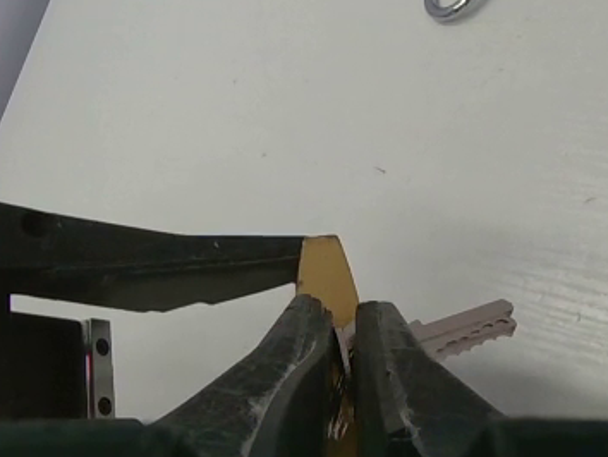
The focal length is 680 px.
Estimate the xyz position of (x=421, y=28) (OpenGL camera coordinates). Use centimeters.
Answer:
(6.1, 10.3, -34.4)

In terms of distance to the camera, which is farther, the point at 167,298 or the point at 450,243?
the point at 450,243

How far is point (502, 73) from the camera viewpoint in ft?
0.989

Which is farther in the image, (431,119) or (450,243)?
(431,119)

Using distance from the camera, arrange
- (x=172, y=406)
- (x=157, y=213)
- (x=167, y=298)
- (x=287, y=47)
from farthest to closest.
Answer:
(x=157, y=213) → (x=287, y=47) → (x=172, y=406) → (x=167, y=298)

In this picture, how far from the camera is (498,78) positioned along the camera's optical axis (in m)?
0.301

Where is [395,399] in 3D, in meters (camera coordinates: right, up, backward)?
(0.012, -0.023, -0.090)

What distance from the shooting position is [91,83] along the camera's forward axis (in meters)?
0.589

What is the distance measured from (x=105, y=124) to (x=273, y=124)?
203 millimetres

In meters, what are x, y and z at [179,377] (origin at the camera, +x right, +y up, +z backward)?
(-0.070, -0.084, -0.388)

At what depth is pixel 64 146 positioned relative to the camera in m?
0.584

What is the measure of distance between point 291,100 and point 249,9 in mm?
99

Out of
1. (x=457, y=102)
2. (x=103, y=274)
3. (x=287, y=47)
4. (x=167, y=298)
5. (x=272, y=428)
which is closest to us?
(x=272, y=428)

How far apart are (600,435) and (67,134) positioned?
1.978ft

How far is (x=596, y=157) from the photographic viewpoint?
0.258 metres

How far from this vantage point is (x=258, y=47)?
0.438m

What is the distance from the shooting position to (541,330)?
25.2 centimetres

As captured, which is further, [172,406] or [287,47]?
[287,47]

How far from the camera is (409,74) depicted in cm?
34.0

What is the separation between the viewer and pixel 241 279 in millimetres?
203

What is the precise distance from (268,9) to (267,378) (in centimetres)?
38.3

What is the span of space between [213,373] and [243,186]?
0.359 feet

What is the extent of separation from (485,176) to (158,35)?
335 millimetres
